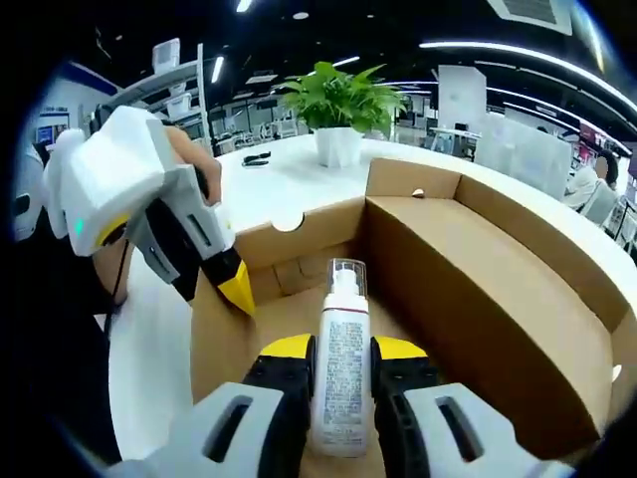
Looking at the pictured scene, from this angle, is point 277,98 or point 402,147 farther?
point 277,98

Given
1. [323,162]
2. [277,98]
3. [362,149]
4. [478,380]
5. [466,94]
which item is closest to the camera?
[478,380]

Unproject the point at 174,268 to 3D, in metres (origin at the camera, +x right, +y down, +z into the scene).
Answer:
(-0.124, 0.019, 0.129)

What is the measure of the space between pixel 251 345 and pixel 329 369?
0.113 m

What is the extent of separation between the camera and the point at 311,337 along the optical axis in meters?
0.103

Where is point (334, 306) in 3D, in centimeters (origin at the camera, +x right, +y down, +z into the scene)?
(0.1, 3.7, 12.0)

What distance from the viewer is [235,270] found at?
145 mm

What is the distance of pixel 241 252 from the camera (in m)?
0.171

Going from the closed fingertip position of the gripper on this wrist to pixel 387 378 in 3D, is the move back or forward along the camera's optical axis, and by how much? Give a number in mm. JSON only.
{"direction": "back", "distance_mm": 62}

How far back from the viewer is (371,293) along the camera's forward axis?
21.6cm

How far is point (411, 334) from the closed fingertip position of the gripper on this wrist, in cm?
7.9

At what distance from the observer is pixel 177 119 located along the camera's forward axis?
4.945 feet

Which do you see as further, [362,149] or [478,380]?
[362,149]

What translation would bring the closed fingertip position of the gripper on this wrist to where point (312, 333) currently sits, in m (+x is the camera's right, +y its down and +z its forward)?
(-0.031, 0.027, 0.054)

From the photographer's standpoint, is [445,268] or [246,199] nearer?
[445,268]

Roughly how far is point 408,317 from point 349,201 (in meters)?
0.123

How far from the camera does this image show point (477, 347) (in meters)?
0.103

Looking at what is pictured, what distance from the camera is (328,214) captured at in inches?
7.50

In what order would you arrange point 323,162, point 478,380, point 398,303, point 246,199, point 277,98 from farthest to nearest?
point 277,98 > point 323,162 > point 246,199 > point 398,303 > point 478,380

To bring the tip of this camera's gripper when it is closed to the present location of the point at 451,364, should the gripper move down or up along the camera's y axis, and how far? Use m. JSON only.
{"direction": "down", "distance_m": 0.042}

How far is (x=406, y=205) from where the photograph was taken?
0.194 metres

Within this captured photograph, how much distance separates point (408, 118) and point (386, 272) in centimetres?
572.4

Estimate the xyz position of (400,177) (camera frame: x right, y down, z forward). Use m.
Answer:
(0.074, -0.073, 0.214)

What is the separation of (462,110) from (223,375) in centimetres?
548.7

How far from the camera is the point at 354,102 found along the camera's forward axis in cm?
48.0

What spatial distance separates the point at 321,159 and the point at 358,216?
503 mm

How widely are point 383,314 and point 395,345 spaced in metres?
0.107
